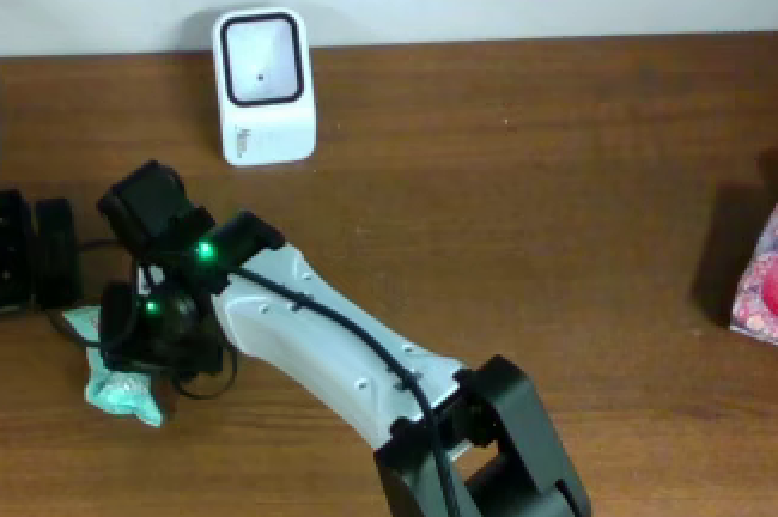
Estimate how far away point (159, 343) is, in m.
0.839
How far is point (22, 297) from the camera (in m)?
0.591
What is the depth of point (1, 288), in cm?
59.4
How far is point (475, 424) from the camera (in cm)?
60.5
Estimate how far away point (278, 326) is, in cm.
64.8
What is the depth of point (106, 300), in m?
0.857
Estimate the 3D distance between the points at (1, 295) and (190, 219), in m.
0.206
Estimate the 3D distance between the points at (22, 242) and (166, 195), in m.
0.186
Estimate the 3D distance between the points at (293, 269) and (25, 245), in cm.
16.8
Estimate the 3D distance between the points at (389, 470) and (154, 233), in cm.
28.8
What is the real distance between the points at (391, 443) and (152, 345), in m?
0.328
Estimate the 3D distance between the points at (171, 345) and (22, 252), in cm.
25.2
